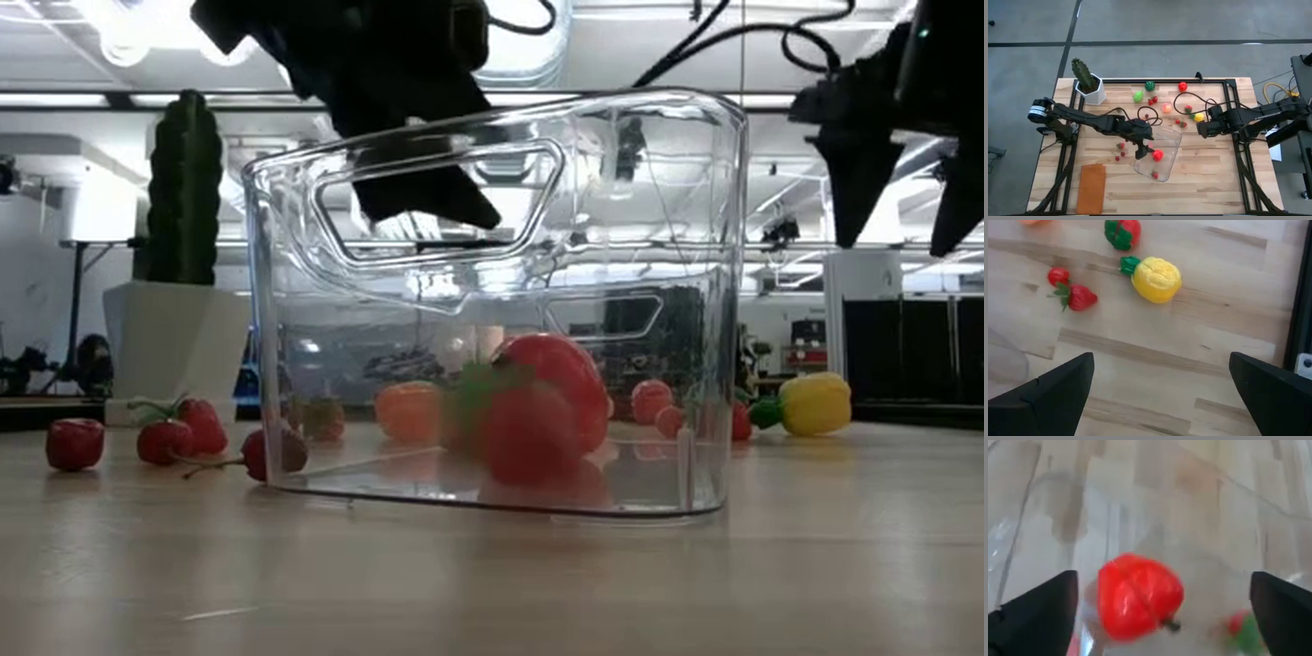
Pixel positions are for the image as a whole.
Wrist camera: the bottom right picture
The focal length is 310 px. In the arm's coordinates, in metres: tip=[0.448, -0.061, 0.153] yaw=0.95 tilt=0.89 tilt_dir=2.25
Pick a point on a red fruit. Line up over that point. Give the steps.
Red fruit: pixel (1136, 597)
Going straight down, the gripper lands at: (1106, 633)
Gap right in the picture ≈ 0.017 m
Gap up in the picture ≈ 0.021 m
Picture right, in the arm's axes = (cos(yaw), sin(yaw)) = (cos(0.95), sin(0.95)) = (0.582, 0.813)
Picture up, in the arm's axes = (-sin(yaw), cos(yaw)) = (-0.813, 0.582)
Move = gap right × picture right + gap up × picture up = 0.017 × (0.582, 0.813) + 0.021 × (-0.813, 0.582) = (-0.007, 0.026) m
Target = tip + move = (0.448, -0.061) + (-0.007, 0.026) = (0.441, -0.035) m
Distance to move = √((-0.007)² + 0.026²) = 0.027 m
Lined up to begin with (within 0.02 m)? 0.027 ≥ 0.02, so no
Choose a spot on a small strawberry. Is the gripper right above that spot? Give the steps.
Small strawberry: pixel (1242, 631)
Going straight down, the gripper lands at: (1106, 633)
Gap right in the picture ≈ 0.113 m
Gap up in the picture ≈ 0.012 m
Picture right, in the arm's axes = (cos(yaw), sin(yaw)) = (cos(0.95), sin(0.95)) = (0.582, 0.813)
Picture up, in the arm's axes = (-sin(yaw), cos(yaw)) = (-0.813, 0.582)
Move = gap right × picture right + gap up × picture up = 0.113 × (0.582, 0.813) + 0.012 × (-0.813, 0.582) = (0.056, 0.099) m
Target = tip + move = (0.448, -0.061) + (0.056, 0.099) = (0.504, 0.038) m
Distance to move = √(0.056² + 0.099²) = 0.114 m
Lined up (within 0.02 m)? 0.114 ≥ 0.02, so no
